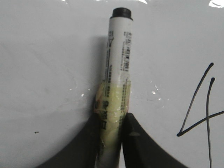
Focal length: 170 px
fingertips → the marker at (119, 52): 5.0 centimetres
